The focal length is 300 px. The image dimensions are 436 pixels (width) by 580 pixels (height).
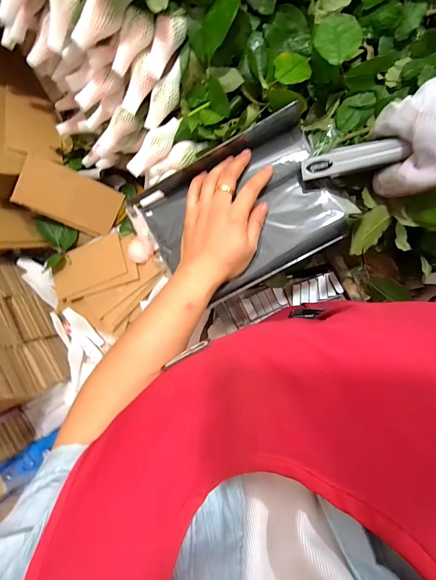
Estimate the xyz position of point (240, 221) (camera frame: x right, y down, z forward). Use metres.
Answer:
(0.024, -0.072, 0.315)

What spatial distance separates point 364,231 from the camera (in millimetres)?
318

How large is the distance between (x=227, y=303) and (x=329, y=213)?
241mm

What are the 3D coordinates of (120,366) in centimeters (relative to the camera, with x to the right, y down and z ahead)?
(-9.7, 7.6, 29.9)

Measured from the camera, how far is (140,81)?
349 mm

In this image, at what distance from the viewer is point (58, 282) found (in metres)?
0.554

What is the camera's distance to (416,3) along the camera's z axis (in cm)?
33.3

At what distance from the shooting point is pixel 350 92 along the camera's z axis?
13.61 inches

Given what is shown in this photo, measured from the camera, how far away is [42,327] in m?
0.537

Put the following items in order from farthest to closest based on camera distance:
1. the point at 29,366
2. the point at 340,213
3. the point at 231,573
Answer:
the point at 29,366 > the point at 340,213 > the point at 231,573

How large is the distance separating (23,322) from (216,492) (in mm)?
496

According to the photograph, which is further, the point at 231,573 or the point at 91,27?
the point at 91,27

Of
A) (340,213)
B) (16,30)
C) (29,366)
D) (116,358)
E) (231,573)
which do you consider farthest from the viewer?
(29,366)

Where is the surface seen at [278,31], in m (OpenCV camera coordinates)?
(0.070, -0.298, 0.348)

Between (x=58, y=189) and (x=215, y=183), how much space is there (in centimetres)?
31.6

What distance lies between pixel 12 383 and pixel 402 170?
0.552 meters

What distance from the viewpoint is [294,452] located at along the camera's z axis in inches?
5.12

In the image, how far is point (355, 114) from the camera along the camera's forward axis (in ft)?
1.156

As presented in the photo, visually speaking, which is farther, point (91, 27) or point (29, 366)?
point (29, 366)

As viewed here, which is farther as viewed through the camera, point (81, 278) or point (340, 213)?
point (81, 278)

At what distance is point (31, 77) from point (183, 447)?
27.66 inches

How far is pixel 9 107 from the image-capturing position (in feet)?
1.664

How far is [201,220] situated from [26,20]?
33.8 cm
